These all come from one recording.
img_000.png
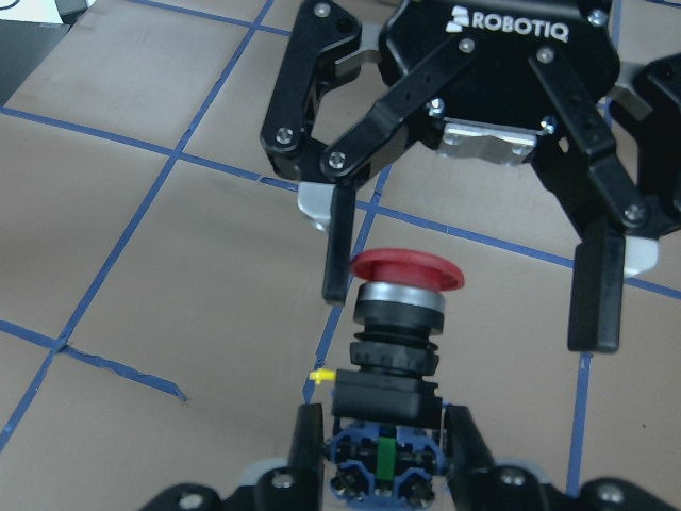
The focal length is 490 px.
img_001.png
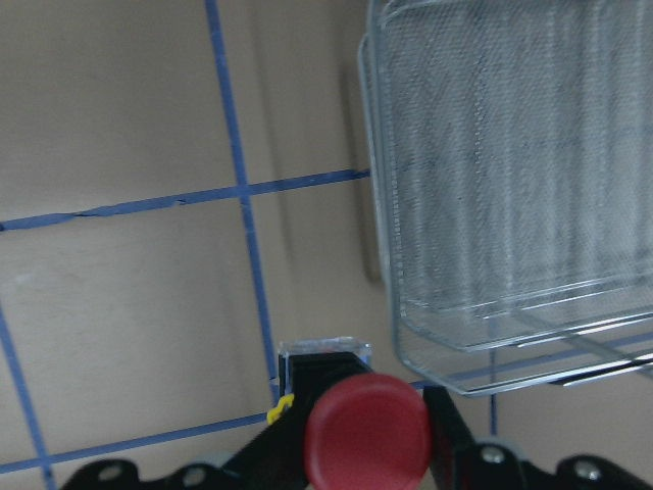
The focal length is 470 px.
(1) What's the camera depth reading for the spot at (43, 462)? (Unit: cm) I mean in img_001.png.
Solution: 48 centimeters.
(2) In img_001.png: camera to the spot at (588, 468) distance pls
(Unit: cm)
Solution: 10 centimeters.
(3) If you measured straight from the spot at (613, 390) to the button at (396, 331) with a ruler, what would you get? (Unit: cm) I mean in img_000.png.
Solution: 40 centimeters.
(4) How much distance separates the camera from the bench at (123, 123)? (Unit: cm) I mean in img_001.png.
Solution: 41 centimeters.
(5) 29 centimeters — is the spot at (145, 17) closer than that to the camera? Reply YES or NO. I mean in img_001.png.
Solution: NO.
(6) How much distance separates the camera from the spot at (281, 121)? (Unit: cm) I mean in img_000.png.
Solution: 16 centimeters.
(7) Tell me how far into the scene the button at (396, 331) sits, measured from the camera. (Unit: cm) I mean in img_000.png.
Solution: 15 centimeters.
